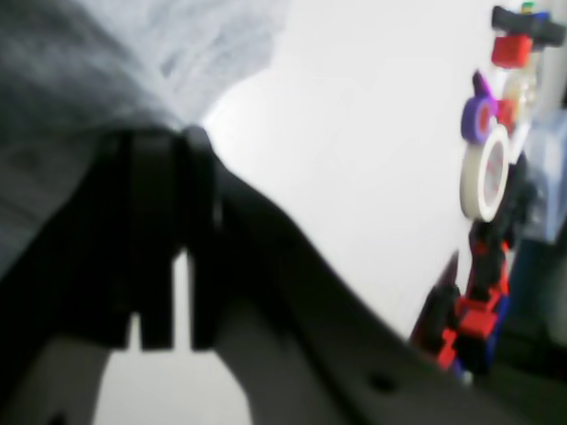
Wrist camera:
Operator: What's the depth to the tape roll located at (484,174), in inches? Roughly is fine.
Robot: The camera is 26 inches from the tape roll located at (484,174).
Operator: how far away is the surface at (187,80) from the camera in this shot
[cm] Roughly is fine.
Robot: Roughly 26 centimetres.
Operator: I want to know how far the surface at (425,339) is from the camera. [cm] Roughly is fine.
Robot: It's 60 centimetres away.
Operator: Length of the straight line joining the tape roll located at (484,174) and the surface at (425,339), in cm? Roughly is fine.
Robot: Roughly 21 centimetres.
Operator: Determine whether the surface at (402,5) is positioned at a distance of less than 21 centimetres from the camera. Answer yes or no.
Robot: no
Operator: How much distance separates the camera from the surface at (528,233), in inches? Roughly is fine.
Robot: 32 inches.
